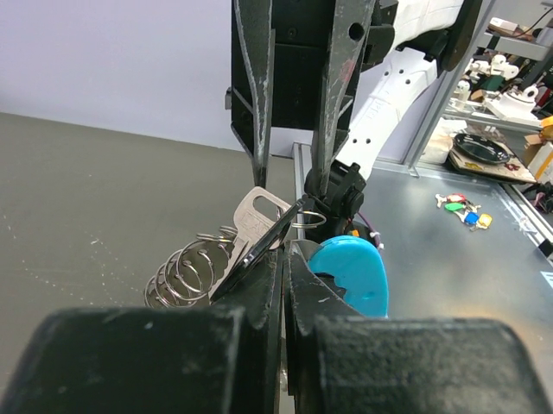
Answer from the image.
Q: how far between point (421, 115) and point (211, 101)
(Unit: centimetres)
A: Around 48.3 cm.
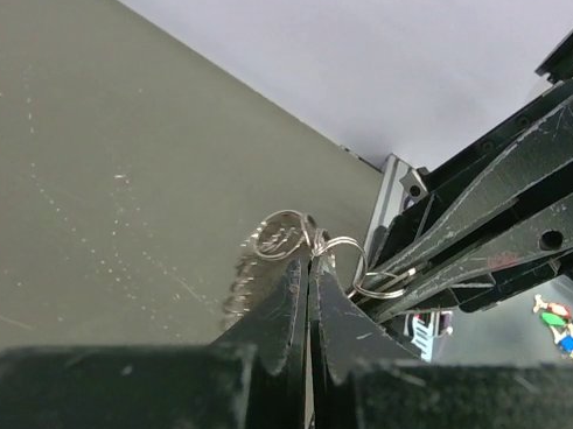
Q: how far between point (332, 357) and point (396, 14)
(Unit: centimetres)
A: Around 72.2 cm.
